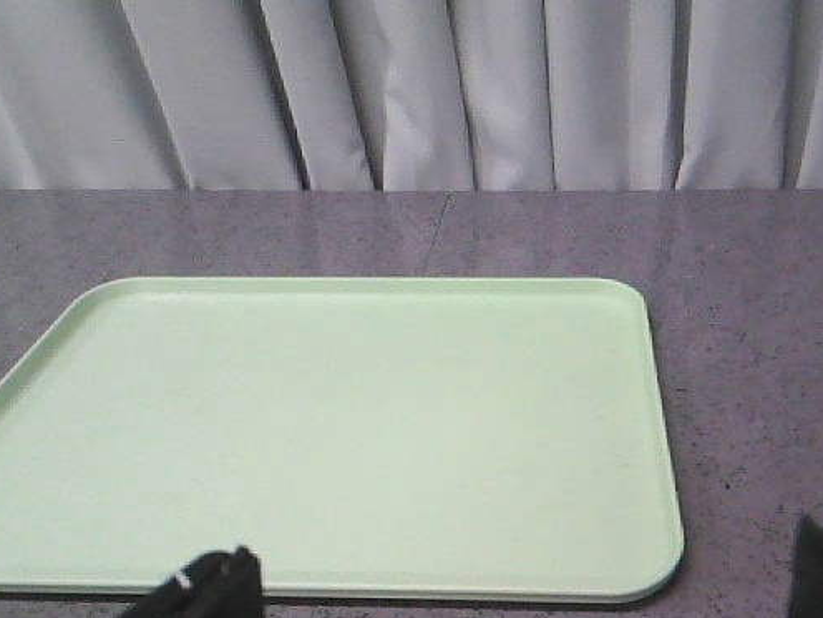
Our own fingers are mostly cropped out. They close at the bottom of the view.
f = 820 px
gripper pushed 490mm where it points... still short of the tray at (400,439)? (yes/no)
no
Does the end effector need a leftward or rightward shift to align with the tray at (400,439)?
left
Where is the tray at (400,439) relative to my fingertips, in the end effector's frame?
60mm left, 112mm down and 298mm forward
